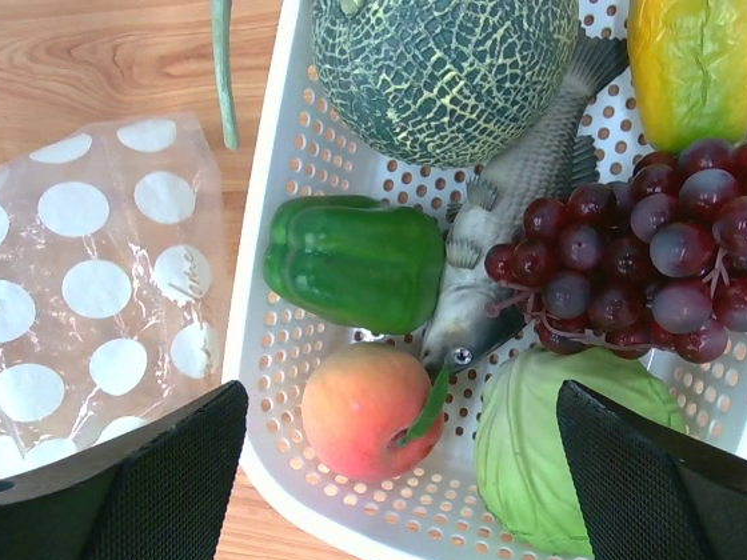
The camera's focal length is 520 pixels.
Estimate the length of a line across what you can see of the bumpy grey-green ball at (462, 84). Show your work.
Real span ≈ 10.5 cm
Opposite edges: (320, 84), (559, 84)
Span in the image = 559 − 320 = 239 px
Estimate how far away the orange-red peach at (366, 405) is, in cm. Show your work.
Real span ≈ 7.2 cm
Opposite edges: (344, 346), (394, 476)
Span in the image = √((394 − 344)² + (476 − 346)²) = 139 px
Distance from the camera = focal length × real span ÷ span in the image = 520 × 7.2 ÷ 139 = 26.9 cm
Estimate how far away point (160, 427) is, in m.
0.103
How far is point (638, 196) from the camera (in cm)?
21.8
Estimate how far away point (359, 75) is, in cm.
20.8
